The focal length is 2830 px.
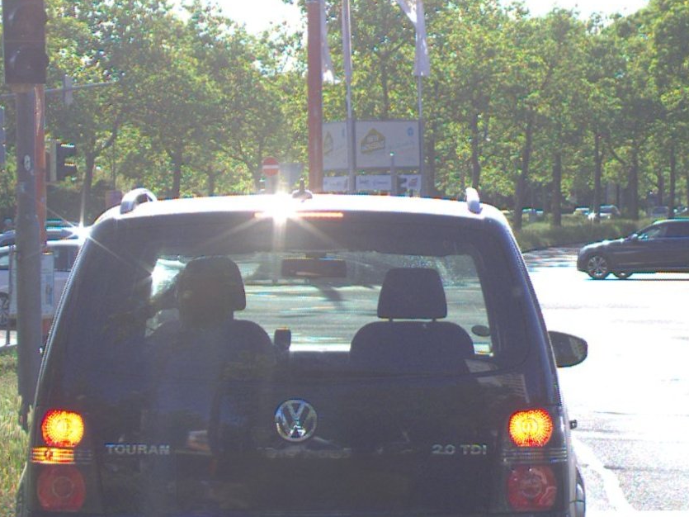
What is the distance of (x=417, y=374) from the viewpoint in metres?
8.03

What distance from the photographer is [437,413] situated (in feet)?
26.2

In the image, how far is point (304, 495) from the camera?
26.3ft

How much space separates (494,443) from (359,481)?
0.41 metres

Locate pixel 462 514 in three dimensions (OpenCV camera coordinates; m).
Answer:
(0.33, 0.72, 7.96)

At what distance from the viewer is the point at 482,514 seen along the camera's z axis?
26.1 ft

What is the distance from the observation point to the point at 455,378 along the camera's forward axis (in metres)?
8.98

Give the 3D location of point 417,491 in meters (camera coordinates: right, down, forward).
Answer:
(0.21, 0.65, 7.98)

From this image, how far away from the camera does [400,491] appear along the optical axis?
8.09 m

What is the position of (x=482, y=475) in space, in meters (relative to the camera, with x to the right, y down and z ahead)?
(0.39, 0.60, 7.93)

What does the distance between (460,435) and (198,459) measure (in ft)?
2.46

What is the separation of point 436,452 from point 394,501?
0.68 feet

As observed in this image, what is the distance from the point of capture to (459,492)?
26.5 feet

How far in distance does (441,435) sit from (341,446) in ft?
0.93

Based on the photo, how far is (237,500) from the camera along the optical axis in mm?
8078

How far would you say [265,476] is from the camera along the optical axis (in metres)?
8.03
